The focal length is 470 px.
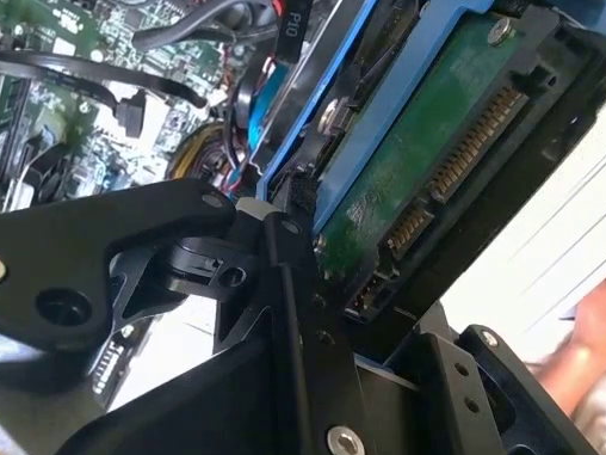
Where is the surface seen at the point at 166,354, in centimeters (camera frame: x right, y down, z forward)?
(-8.4, 7.8, 29.1)

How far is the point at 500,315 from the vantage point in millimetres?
476

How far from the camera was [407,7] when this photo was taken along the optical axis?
0.137m

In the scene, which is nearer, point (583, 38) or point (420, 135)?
point (583, 38)

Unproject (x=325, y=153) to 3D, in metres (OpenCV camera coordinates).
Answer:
(0.007, -0.023, 0.150)

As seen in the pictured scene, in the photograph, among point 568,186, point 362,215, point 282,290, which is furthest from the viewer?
point 568,186

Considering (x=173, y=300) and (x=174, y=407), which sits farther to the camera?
(x=173, y=300)

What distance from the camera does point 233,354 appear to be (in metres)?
0.079

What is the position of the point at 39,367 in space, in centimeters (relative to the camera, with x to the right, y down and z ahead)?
(-3.4, 1.8, 6.1)

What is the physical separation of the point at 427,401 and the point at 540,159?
0.165ft

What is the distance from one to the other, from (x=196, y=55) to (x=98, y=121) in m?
0.092

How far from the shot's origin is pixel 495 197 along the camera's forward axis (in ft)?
0.300

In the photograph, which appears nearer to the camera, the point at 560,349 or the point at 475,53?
the point at 475,53

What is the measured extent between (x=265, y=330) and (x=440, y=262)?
4.0 cm

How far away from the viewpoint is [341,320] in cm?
8.8

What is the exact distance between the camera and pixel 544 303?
0.468 metres

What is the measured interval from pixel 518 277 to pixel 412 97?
0.391 meters

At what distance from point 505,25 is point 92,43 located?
32.7 centimetres

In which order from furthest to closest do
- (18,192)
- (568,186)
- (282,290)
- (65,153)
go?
(568,186)
(65,153)
(18,192)
(282,290)

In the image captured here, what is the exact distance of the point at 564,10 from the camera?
0.084 m

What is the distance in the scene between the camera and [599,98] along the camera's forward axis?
81 mm

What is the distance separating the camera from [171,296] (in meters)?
0.101

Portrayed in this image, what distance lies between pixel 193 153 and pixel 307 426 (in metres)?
0.266
